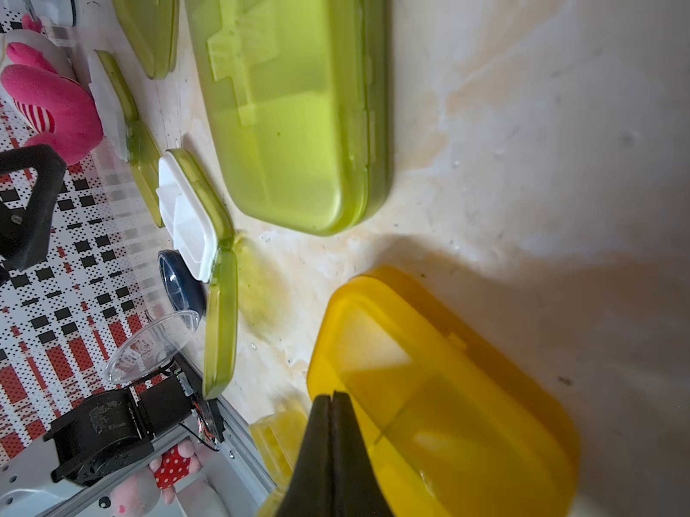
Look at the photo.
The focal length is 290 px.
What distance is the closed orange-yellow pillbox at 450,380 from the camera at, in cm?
7.0 centimeters

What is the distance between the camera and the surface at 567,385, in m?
0.071 meters

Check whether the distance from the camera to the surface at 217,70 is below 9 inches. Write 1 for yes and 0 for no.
1

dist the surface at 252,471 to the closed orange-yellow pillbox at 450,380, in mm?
330 millimeters

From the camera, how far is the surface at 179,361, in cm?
43.6 centimeters

